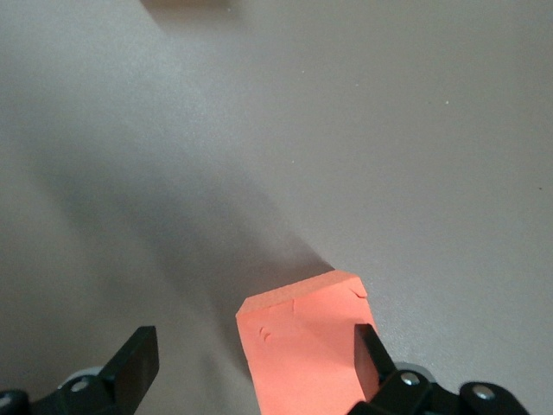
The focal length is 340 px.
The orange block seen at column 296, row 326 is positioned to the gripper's right.
